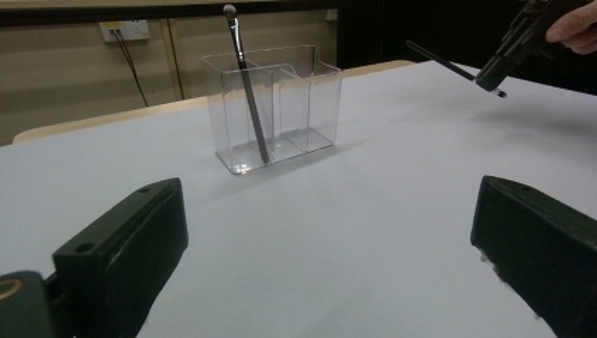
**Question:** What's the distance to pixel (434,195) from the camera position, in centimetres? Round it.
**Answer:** 28 cm.

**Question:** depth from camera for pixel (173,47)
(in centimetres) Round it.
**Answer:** 139 cm.

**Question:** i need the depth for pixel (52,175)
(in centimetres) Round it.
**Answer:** 30 cm.

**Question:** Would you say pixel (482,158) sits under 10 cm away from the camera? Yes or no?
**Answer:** No.

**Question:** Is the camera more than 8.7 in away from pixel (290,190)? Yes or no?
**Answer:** Yes.

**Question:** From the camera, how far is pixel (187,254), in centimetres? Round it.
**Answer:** 22 cm.

